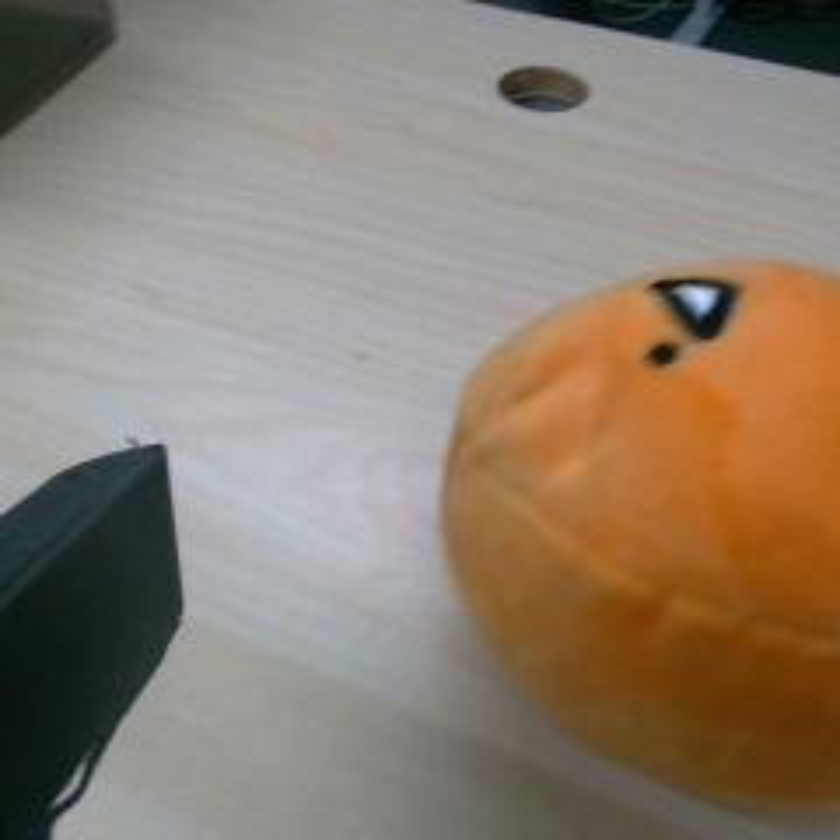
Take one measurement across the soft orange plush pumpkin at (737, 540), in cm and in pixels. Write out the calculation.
Actual size ≈ 10.7 cm
Edge pixels: (709, 796), (768, 264)
Apparent size = √((768 − 709)² + (796 − 264)²) = 535 px
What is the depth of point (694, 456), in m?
0.131
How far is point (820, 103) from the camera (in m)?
0.412
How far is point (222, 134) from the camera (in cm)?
37.6
